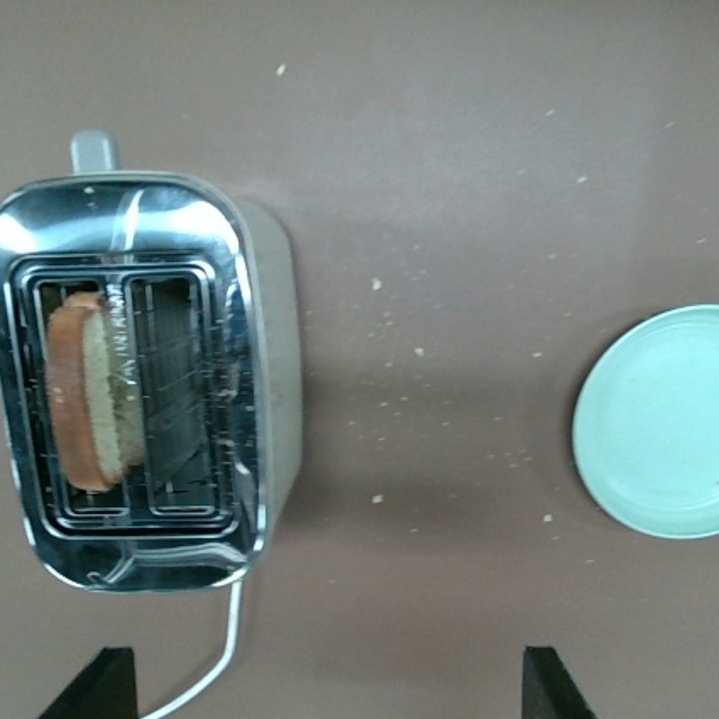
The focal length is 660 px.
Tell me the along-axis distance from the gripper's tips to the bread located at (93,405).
0.176 m.
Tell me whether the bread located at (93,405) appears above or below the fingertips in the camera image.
Above.
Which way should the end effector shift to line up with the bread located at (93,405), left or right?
Left.
